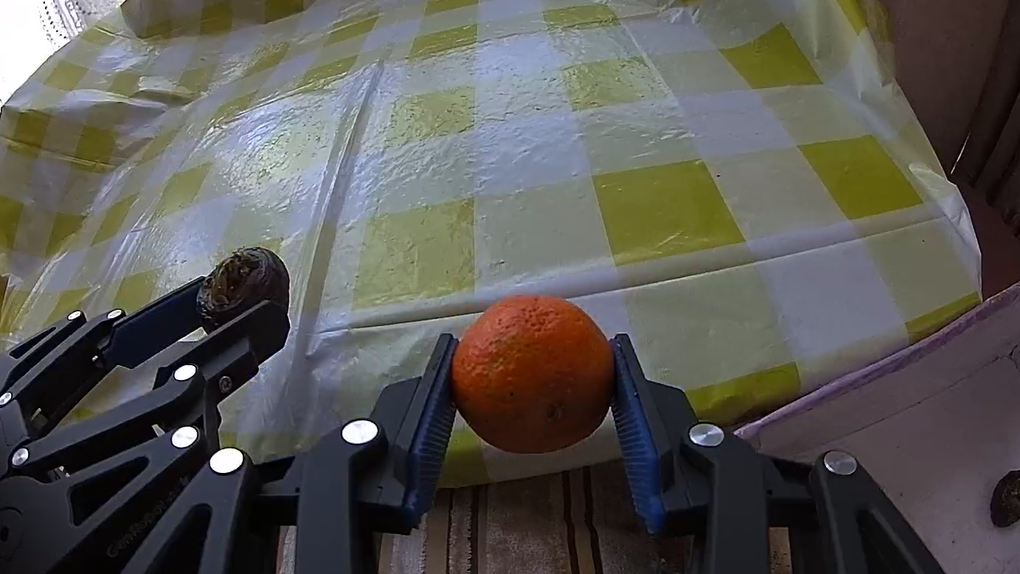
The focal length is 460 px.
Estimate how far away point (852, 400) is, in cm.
13.7
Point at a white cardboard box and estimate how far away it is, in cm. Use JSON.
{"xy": [900, 397], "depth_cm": 14.5}
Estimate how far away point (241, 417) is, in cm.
15.6
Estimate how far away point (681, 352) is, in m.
0.153
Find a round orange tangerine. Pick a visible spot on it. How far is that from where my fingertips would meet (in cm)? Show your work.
Where the fingertips would meet: at (538, 361), depth ≈ 12.9 cm
Round orange tangerine: at (533, 372), depth ≈ 9.7 cm
Ahead = object depth - fingertip depth = 9.7 - 12.9 = -3.2 cm
Right of the fingertips ≈ -0.1 cm
Down from the fingertips ≈ -0.7 cm
Straight-line distance = √(ahead² + right² + down²) = √((-3.2)² + (-0.1)² + (-0.7)²) = 3.3 cm
